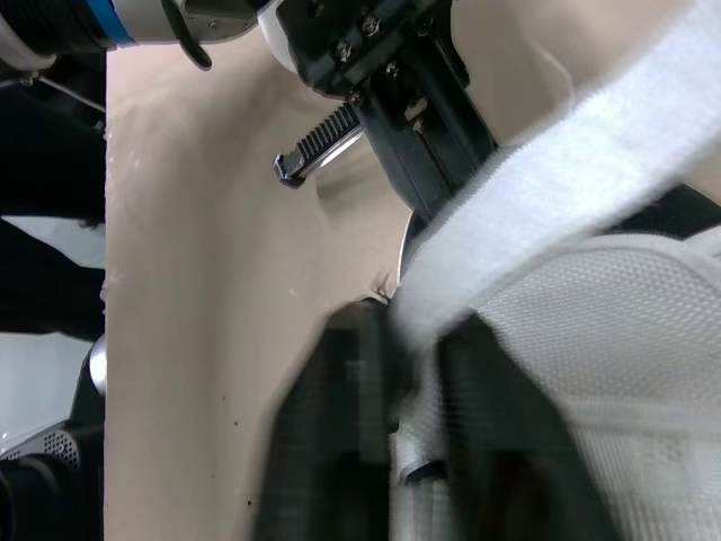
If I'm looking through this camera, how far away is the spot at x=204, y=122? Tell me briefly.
I'd estimate 25.7 cm.
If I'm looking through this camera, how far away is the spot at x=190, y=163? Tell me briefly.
I'd estimate 24.9 cm.
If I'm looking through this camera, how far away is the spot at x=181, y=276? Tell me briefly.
I'd estimate 22.2 cm.
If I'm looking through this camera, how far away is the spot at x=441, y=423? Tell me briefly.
I'd estimate 6.6 cm.
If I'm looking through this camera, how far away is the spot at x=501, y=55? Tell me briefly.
I'd estimate 18.3 cm.
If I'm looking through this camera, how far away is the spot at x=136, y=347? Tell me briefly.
I'd estimate 21.8 cm.
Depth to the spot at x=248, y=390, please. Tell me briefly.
Roughly 18.4 cm from the viewpoint.
